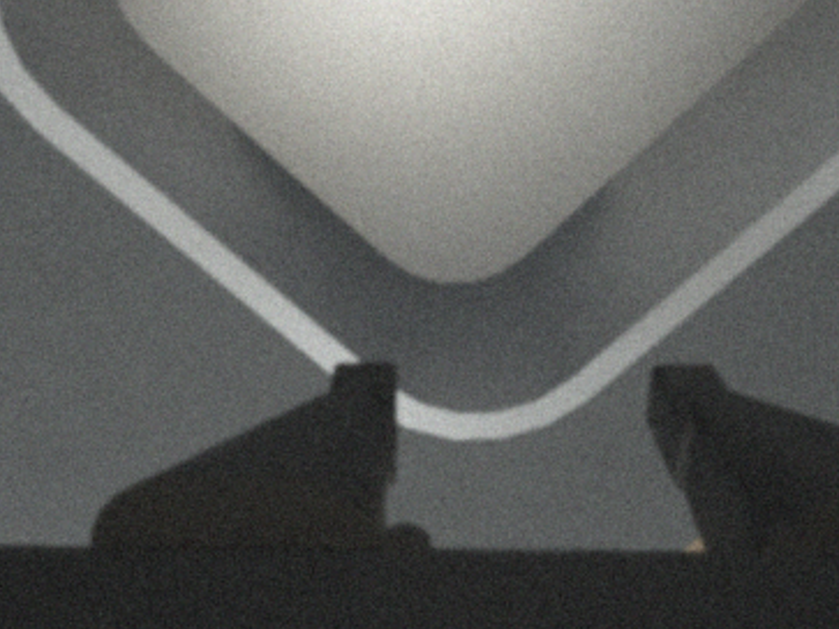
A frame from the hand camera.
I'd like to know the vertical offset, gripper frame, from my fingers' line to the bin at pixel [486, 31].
up by 0.043 m

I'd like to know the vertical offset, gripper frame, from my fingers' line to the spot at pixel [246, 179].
up by 0.019 m

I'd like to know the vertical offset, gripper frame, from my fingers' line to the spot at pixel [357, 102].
up by 0.028 m

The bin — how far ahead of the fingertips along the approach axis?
0.067 m

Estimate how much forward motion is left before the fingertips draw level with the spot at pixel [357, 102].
0.067 m

